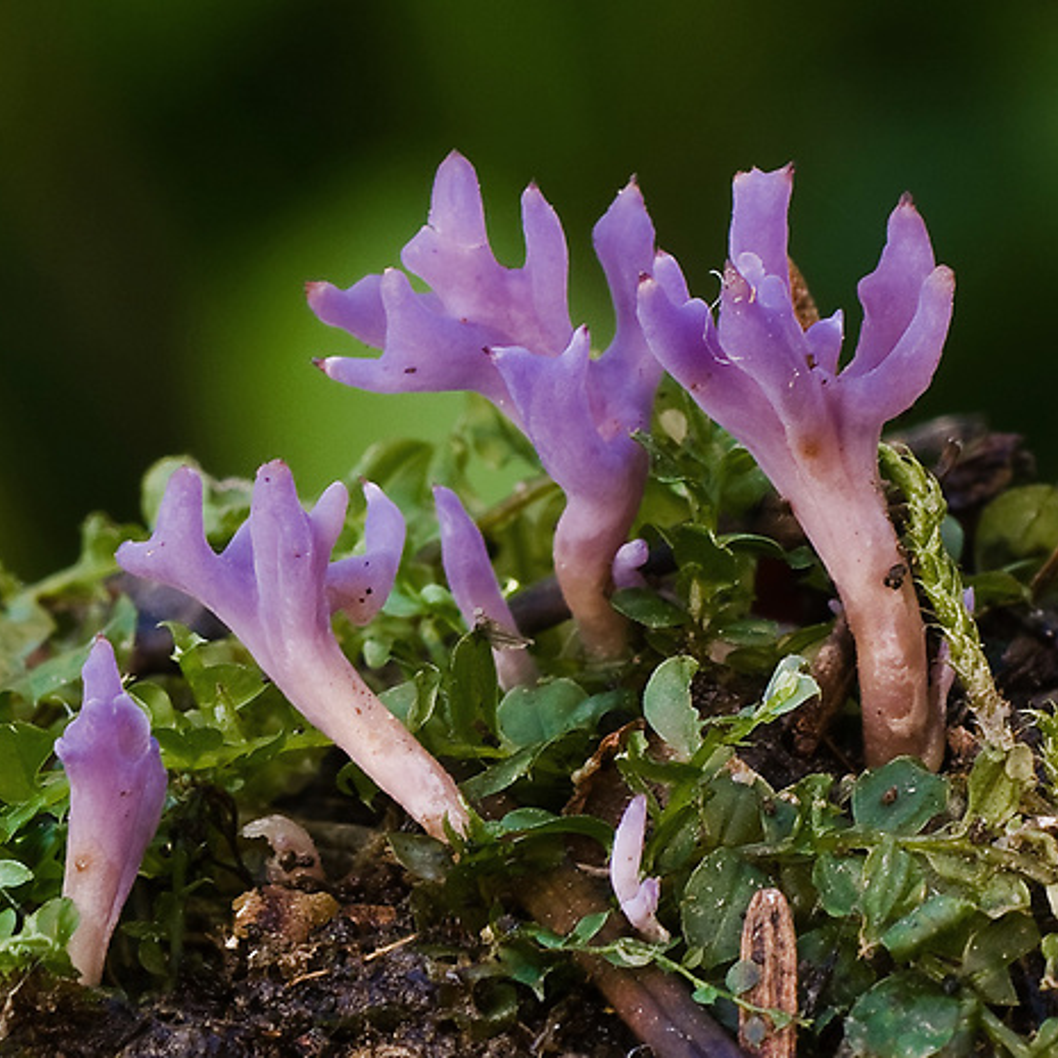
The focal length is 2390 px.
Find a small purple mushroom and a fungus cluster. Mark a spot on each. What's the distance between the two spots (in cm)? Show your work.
Small purple mushroom: pixel (827, 426), depth ≈ 12.0 cm
Fungus cluster: pixel (590, 469), depth ≈ 12.8 cm
Gap in the image plane ≈ 1.2 cm
Depth gap = 12.8 - 12.0 = 0.8 cm
Distance = sqrt(gap in the image plane^2 + depth gap^2) = sqrt(1.2^2 + 0.8^2) = 1.4 cm
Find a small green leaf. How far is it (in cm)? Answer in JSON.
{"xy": [720, 904], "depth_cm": 11.9}
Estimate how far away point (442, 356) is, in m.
0.127
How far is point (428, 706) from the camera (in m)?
0.128
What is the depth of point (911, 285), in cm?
11.9
